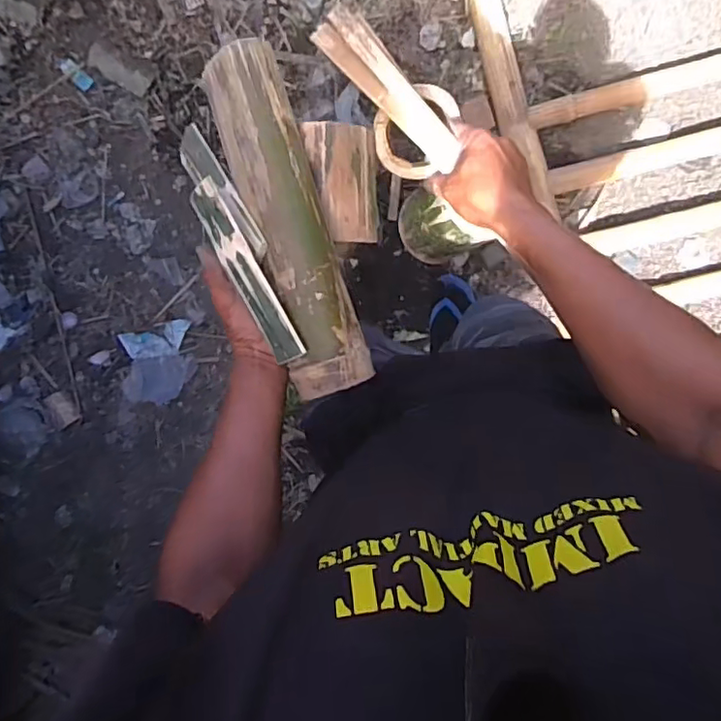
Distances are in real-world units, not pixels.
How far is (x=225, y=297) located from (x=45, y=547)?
50.82 inches

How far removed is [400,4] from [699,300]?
1.011 m

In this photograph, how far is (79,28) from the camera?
1487mm

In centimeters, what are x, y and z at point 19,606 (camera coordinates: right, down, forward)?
(-86.1, 62.1, 148.0)

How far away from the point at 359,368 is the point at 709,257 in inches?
47.73

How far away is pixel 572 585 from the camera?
26.3 centimetres

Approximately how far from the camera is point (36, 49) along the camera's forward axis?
149.2 cm

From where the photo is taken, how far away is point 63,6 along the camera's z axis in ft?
4.853

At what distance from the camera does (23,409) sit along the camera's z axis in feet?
4.898

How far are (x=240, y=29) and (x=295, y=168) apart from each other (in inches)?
45.88

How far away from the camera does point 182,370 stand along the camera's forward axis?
1527 mm

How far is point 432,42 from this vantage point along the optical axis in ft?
4.641

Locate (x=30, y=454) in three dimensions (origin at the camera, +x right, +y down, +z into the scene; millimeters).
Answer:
(-854, 244, 1515)

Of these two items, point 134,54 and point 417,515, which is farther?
point 134,54

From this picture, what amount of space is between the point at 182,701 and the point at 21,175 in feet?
5.304

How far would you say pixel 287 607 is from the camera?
0.870 ft

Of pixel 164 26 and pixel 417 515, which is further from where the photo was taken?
pixel 164 26

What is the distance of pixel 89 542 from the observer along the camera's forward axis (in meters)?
1.491

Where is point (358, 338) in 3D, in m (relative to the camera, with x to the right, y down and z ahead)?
(-0.002, -0.019, 0.520)

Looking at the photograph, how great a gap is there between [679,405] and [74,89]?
1.642 metres

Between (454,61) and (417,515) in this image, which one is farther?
(454,61)
